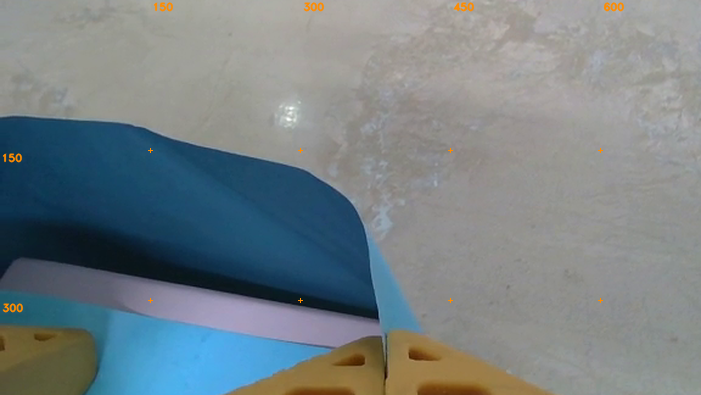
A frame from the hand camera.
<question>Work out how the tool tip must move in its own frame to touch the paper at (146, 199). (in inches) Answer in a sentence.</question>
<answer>Seen from the gripper's frame, the fingertips reach the paper at (146, 199) by moving 2.8 inches to the left, 0.2 inches up and 2.1 inches forward.</answer>
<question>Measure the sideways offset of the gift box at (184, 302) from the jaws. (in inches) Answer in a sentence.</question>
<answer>For the fingers to line up with the gift box at (184, 302), the hand should shift 2.5 inches to the left.</answer>
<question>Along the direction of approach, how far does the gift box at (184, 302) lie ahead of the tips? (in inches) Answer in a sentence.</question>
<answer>The remaining forward travel before the fingers are even with the gift box at (184, 302) is 1.8 inches.</answer>
